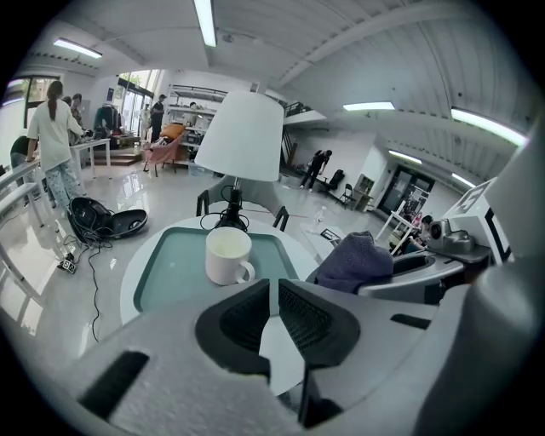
Is the spot at [233, 155] in front of the spot at [358, 154], as seen from the camera? yep
Do you think the spot at [192, 292] or the spot at [341, 142] is closer to the camera? spot at [192, 292]
What distance is the mug near [228, 255] from the camera at (cm)? Leave out the unit. 20.4
Measure the straight-line distance from the spot at [329, 303] to the mug near [228, 255]. (Unit: cm) Leave out the unit. 18.0
